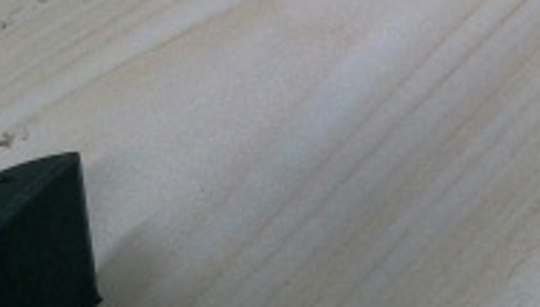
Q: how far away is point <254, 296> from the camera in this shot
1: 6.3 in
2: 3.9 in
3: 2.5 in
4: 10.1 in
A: 2: 3.9 in
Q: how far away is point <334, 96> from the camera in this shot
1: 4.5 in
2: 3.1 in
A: 1: 4.5 in
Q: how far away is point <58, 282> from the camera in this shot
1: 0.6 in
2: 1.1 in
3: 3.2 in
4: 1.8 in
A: 3: 3.2 in
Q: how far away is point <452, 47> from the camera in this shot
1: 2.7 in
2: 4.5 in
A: 2: 4.5 in
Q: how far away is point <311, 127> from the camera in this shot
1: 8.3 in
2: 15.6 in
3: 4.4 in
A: 3: 4.4 in
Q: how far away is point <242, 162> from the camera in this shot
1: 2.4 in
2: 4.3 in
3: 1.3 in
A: 2: 4.3 in
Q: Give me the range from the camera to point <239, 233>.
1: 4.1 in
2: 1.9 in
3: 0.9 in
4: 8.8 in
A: 1: 4.1 in
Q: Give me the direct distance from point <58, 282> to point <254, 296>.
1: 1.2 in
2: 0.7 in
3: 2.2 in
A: 1: 1.2 in
